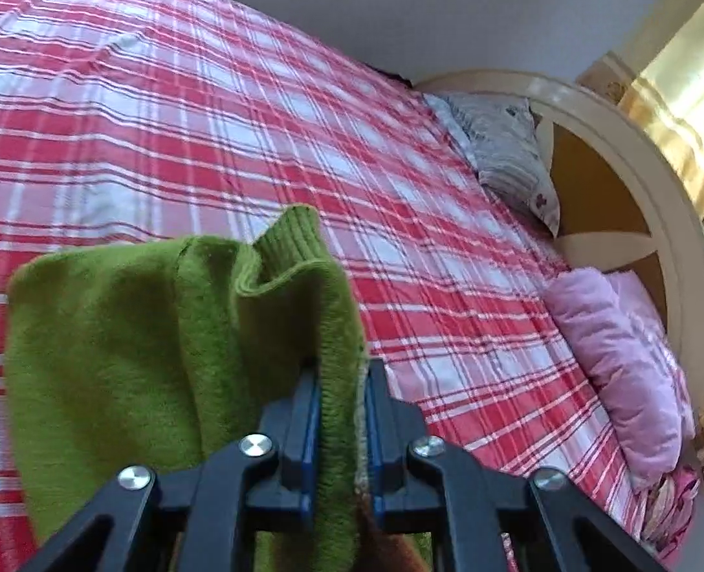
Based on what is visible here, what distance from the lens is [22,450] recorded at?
130 millimetres

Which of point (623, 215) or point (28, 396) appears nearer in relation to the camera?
point (28, 396)

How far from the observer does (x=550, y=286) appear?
79.9cm

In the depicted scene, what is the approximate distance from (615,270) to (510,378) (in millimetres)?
902

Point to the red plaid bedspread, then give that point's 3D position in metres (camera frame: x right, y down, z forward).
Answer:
(96, 99), at (-0.264, -0.190, 0.313)

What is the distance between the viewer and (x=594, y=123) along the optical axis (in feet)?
3.76

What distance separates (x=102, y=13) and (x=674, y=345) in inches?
63.46

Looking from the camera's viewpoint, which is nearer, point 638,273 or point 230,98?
point 230,98

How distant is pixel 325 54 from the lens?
1.00 m

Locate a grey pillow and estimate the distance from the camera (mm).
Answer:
[509, 159], 1099 mm

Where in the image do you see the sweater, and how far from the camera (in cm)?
[146,344], 15.5 cm

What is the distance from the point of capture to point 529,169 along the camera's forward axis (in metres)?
1.12

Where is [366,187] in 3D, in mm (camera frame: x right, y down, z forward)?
(22, -145, 570)

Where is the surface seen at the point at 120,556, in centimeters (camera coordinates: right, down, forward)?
(-3.6, 4.4, 4.4)

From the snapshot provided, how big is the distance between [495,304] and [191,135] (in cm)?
51.4

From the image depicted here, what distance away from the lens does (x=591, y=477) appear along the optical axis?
0.49m

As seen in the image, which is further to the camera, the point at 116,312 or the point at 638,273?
the point at 638,273

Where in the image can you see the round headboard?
(637,189)

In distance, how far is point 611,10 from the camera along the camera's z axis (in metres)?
1.08

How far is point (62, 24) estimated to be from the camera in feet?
1.12

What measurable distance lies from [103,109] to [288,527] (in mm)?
411
